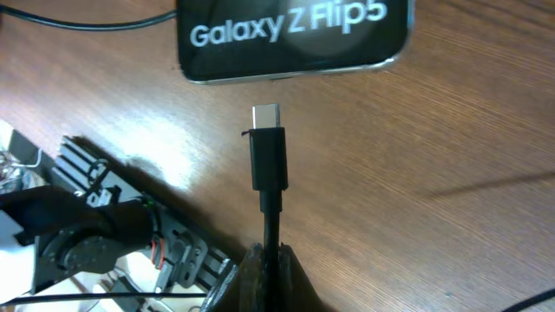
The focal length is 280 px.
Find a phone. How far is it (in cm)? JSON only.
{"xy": [249, 40], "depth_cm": 8.3}
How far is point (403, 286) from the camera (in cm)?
27.8
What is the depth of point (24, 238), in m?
0.21
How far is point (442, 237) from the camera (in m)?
0.27
